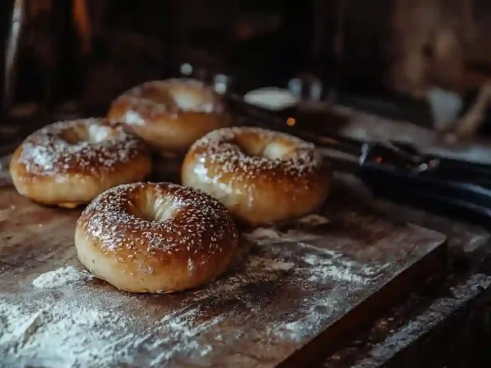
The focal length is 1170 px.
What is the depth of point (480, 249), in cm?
83.0
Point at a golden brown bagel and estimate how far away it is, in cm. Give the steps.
Position in the image: (155, 238)
Edges: (75, 235), (236, 239)
Apparent size = √((236 - 75)² + (239 - 235)²) = 161 px
Actual size ≈ 10.3 cm
Distance from the camera = focal length · actual size / apparent size = 1170 · 10.3 / 161 = 74.9 cm
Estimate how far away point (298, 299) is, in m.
0.738
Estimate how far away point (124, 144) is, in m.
0.855
